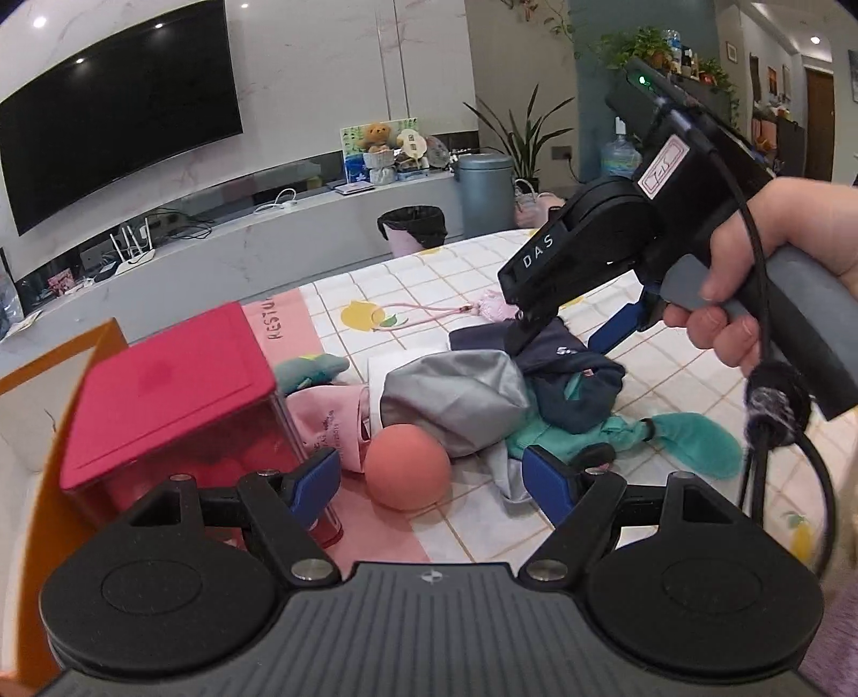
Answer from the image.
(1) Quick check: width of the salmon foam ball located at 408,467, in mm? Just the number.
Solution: 48
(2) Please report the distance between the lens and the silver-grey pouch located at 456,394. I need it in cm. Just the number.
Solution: 21.9
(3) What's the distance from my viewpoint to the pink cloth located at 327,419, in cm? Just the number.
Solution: 24.0
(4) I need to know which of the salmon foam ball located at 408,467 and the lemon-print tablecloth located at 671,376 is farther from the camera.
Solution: lemon-print tablecloth
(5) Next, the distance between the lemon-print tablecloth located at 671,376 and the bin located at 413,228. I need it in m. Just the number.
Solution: 1.206
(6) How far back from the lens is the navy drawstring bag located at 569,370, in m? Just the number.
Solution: 0.243
